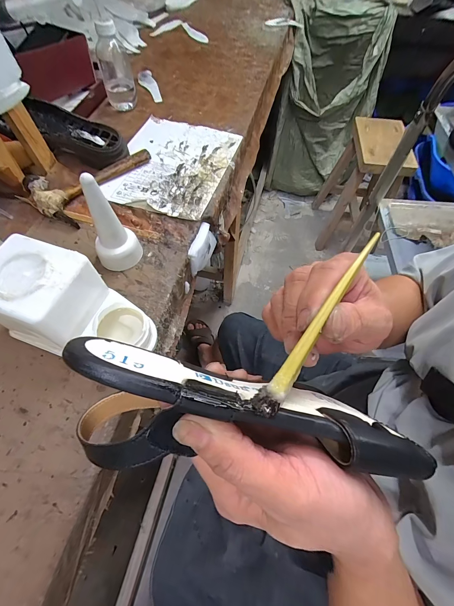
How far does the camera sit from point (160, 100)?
0.733 meters

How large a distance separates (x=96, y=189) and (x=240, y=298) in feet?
2.988

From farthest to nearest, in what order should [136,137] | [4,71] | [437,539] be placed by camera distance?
[136,137] → [4,71] → [437,539]

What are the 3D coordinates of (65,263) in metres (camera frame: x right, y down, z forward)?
(-0.192, -0.047, 0.332)

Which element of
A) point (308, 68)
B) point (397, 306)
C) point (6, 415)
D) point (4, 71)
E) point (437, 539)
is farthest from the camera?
point (308, 68)

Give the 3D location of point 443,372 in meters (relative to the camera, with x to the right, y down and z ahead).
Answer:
(0.191, 0.061, 0.246)

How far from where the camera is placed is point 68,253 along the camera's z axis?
34.1 cm

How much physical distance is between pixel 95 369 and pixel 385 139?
127.3 cm

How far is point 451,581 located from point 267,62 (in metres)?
1.157

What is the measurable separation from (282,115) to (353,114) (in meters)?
0.310

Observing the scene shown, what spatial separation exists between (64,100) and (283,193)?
108.5cm

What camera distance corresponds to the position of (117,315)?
0.399 metres

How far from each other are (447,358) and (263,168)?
1.358 metres

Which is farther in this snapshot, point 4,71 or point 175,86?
point 175,86

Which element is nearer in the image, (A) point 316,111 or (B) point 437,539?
(B) point 437,539

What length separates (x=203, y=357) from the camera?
0.998 meters

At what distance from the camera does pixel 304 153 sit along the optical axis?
135.6 centimetres

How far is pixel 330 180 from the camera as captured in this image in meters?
1.340

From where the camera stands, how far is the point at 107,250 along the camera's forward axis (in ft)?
1.448

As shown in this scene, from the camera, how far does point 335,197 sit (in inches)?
57.32

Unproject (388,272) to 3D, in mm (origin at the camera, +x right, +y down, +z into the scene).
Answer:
(641, -120, 1111)

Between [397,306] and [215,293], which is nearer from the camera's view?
[397,306]

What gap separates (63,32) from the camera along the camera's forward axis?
67.3cm
